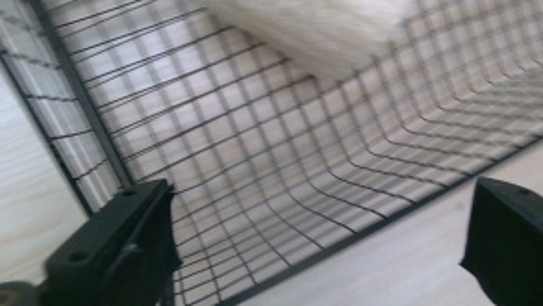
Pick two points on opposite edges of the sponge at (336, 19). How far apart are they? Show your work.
Actual span ≈ 7.8 cm
Edges: (219, 19), (403, 19)
Span in the image = 403 − 219 = 184 px
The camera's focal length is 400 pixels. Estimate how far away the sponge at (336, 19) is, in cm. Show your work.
Depth = focal length × actual span ÷ span in the image = 400 × 7.8 ÷ 184 = 17.0 cm
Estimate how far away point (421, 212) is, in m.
0.25
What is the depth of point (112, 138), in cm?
19.2
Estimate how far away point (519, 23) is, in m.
0.25
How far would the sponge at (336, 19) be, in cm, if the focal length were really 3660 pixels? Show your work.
Depth = focal length × actual span ÷ span in the image = 3660 × 7.8 ÷ 184 = 155.2 cm
